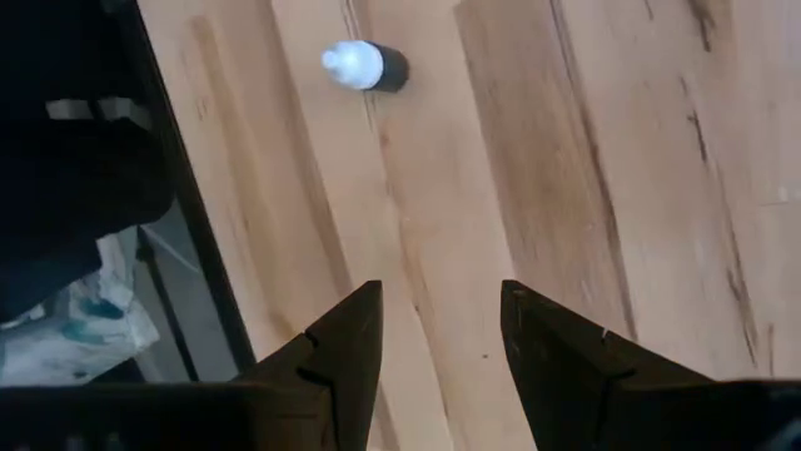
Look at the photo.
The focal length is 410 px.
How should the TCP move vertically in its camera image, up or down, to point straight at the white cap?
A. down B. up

B

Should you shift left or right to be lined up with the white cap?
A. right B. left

B

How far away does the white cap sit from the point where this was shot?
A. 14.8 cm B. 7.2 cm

A

